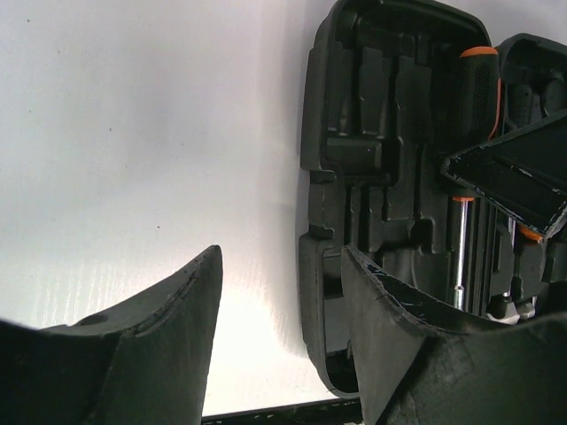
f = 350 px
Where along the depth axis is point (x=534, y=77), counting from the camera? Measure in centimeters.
29.0 centimeters

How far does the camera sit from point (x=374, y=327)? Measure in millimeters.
95 millimeters

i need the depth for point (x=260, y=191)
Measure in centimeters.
21.4 centimeters

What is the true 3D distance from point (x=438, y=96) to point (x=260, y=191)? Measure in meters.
0.141 meters

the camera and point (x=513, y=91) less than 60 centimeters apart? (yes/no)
yes

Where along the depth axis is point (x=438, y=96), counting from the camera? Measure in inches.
9.3 inches

